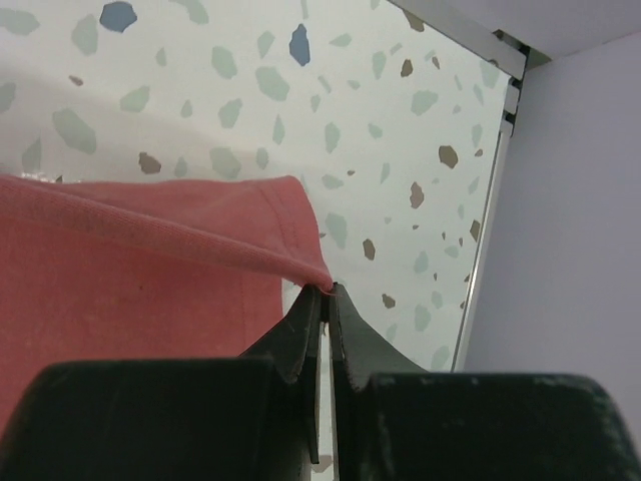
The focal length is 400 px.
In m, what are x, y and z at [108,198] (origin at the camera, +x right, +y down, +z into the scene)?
(-0.096, -0.021, 0.170)

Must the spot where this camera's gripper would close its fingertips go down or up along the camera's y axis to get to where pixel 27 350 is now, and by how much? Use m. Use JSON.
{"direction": "down", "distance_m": 0.027}

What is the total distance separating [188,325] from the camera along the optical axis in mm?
197

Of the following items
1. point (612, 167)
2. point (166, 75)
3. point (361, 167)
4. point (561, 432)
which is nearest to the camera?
point (561, 432)

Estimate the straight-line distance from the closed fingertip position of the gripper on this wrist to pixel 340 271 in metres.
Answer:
0.091

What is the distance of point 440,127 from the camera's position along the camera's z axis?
0.268m

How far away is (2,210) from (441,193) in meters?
0.240

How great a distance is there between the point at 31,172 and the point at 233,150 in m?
0.088

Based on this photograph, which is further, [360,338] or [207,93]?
[207,93]

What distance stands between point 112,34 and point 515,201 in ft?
0.995

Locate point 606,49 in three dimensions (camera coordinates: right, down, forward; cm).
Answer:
(20.8, -14.8, 29.2)

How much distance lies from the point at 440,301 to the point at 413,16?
190mm

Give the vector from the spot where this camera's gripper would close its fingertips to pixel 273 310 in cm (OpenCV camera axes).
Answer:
(-2.8, 1.7, 6.5)

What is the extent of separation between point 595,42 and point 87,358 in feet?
1.285

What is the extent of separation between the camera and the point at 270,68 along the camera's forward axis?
0.686 feet

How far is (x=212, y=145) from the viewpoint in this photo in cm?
19.9

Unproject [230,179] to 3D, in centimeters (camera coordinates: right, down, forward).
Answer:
(-5.1, -3.5, 20.4)

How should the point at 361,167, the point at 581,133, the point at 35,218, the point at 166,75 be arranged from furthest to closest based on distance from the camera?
the point at 581,133 → the point at 361,167 → the point at 166,75 → the point at 35,218

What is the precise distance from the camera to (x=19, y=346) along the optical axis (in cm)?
16.9

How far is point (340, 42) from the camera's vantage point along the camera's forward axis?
0.744 feet

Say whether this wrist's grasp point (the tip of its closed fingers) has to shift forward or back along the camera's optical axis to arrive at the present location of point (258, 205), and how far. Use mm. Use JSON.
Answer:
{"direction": "forward", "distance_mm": 45}

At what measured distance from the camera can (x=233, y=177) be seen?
0.205 m

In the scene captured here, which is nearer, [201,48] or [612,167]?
[201,48]

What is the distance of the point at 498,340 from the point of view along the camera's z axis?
319mm

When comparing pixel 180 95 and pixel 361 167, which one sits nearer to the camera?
pixel 180 95

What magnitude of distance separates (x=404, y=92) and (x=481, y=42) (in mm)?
101

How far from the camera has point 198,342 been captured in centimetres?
20.0
